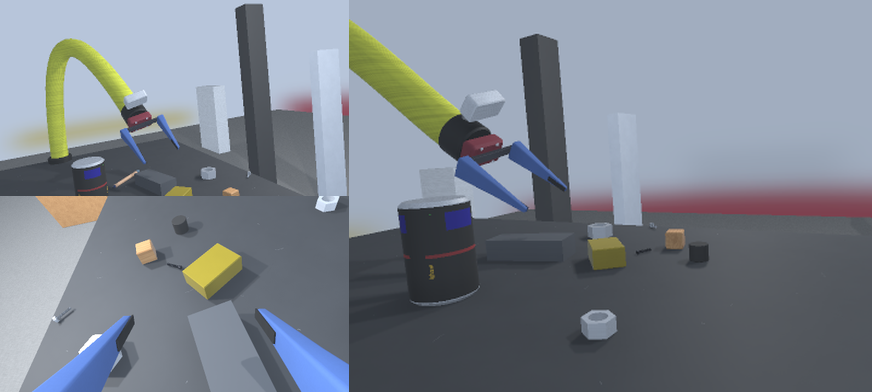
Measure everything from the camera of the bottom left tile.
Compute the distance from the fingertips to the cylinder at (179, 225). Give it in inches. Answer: 8.6 inches, roughly.
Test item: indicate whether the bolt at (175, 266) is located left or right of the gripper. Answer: Left, no doubt.
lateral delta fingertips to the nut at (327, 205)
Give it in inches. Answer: About 7.8 inches to the right.
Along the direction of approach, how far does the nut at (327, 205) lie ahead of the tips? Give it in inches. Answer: Approximately 7.0 inches.
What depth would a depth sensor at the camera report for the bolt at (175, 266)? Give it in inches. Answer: 12.0 inches, roughly.
